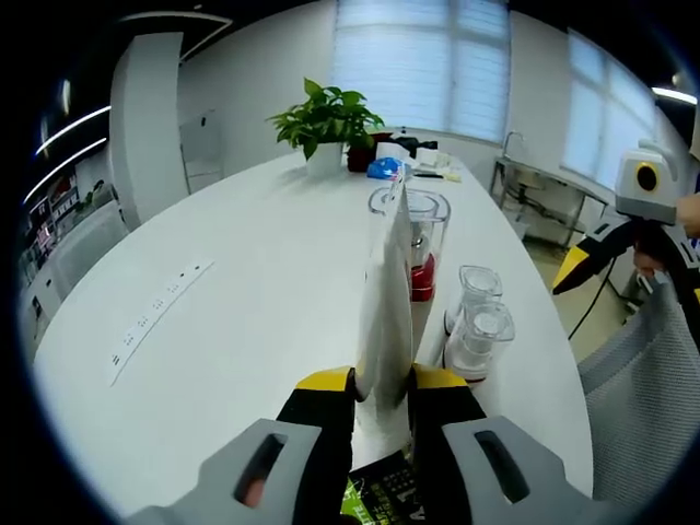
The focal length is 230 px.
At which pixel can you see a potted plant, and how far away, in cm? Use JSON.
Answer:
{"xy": [328, 120], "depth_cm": 61.2}

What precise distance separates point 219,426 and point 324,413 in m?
0.168

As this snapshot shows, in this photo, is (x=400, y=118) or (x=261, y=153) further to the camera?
(x=261, y=153)

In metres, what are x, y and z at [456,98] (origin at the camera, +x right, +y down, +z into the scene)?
(0.737, -1.487, 1.527)

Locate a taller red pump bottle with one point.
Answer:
(415, 235)

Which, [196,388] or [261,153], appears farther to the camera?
[261,153]

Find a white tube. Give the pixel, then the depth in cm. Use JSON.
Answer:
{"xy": [386, 317], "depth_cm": 6.9}

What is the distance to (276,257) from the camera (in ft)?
1.165

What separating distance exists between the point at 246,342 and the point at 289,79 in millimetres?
2414

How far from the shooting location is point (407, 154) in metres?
0.755

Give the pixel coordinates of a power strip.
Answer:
(153, 312)

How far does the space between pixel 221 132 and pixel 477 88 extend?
2.689 meters

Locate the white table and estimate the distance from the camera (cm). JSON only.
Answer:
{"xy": [253, 273], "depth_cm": 31.8}

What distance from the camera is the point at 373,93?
1614 millimetres

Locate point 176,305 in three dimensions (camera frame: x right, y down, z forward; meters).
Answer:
(-0.292, 0.055, 0.248)

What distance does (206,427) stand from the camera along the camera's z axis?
132 mm

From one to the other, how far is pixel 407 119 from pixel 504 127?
2.984 feet

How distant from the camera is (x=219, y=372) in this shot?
184 mm

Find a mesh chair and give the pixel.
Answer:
(645, 405)

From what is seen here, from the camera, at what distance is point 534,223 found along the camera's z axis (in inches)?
72.47

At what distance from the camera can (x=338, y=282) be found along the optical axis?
1.024ft

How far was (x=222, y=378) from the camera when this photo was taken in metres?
0.179

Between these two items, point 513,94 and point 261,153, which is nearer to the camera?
point 513,94
